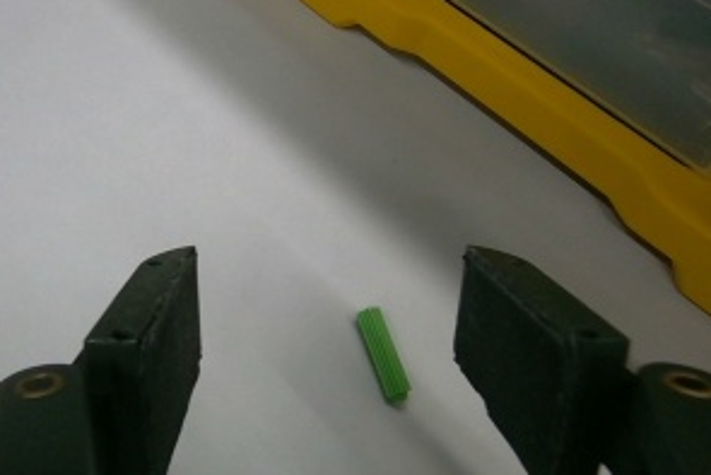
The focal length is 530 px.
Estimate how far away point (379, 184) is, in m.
0.16
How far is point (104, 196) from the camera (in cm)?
15.6
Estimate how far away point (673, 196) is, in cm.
13.9
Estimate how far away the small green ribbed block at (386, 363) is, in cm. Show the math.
Real span ≈ 2.4 cm
Opposite edges: (368, 310), (399, 399)
Span in the image = √((399 - 368)² + (399 - 310)²) = 94 px
Depth = focal length · real span / span in the image = 530 · 2.4 / 94 = 13.5 cm
